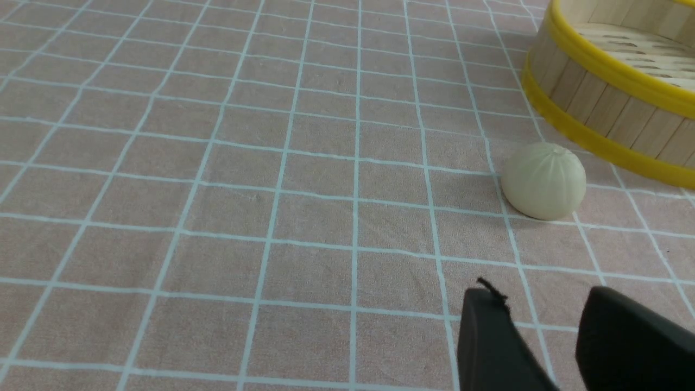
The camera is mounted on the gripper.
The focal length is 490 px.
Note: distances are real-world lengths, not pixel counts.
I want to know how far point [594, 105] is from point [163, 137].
12.0 inches.
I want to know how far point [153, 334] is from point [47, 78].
9.1 inches.
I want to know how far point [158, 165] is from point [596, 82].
12.1 inches.
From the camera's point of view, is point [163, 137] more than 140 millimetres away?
Yep.
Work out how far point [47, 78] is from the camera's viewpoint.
13.7 inches.
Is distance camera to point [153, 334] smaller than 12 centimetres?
Nope.
